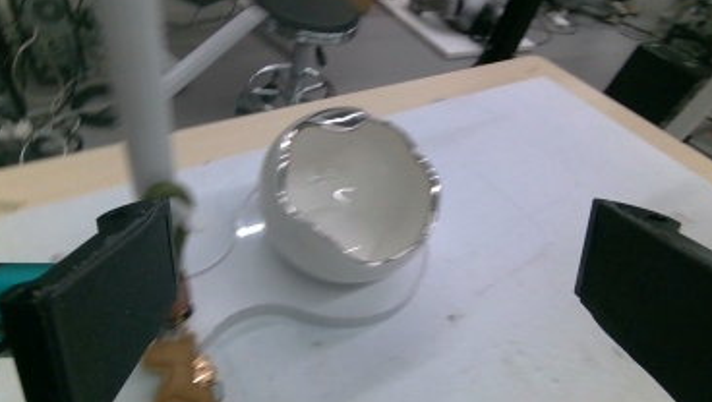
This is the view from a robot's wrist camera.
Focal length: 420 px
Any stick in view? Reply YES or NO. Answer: YES
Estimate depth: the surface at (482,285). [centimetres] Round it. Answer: Around 38 cm
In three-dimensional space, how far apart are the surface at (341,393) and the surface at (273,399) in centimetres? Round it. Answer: Around 5 cm
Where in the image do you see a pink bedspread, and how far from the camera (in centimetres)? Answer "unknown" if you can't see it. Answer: unknown
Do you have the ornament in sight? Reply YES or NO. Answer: YES
